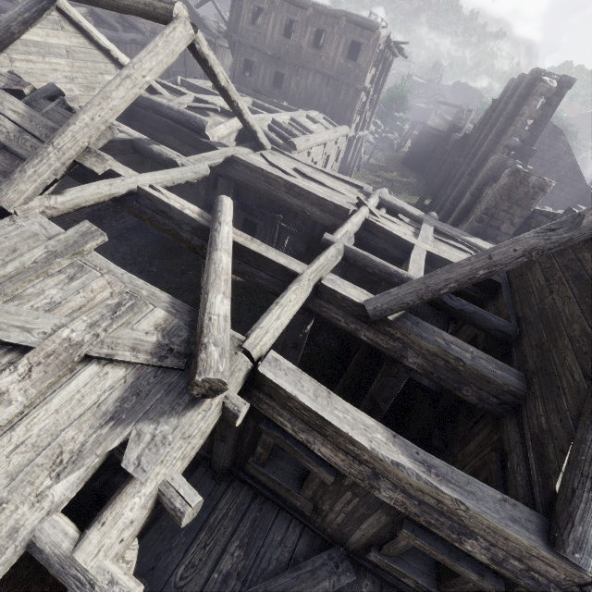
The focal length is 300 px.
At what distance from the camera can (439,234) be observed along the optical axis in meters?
9.94

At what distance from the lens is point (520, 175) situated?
10039 millimetres

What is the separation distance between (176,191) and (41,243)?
25.9 ft

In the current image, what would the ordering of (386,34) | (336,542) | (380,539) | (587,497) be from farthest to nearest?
(386,34)
(336,542)
(380,539)
(587,497)

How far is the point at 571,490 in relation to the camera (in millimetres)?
3402

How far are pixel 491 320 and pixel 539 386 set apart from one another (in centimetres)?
184

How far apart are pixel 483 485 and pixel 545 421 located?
1652mm

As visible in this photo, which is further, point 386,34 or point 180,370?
point 386,34

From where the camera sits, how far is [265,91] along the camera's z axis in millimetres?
20859

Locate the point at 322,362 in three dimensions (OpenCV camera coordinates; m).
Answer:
(1.05, 2.62, 11.73)

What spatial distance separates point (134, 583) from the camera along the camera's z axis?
261cm

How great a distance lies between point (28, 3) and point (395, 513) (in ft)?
44.3

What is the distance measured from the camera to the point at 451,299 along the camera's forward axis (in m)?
6.68

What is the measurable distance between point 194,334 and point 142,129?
1025 cm

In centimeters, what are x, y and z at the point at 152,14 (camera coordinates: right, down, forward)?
(-307, -601, 632)

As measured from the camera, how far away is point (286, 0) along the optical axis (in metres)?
18.1

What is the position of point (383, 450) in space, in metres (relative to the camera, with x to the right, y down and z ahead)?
(1.10, 1.94, 3.71)

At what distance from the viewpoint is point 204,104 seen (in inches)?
449

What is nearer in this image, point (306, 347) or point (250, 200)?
point (306, 347)

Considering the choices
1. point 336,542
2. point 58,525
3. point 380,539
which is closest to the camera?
point 58,525

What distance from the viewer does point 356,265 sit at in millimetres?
7156

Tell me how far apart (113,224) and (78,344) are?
11.3 meters

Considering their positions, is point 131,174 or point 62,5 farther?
point 62,5
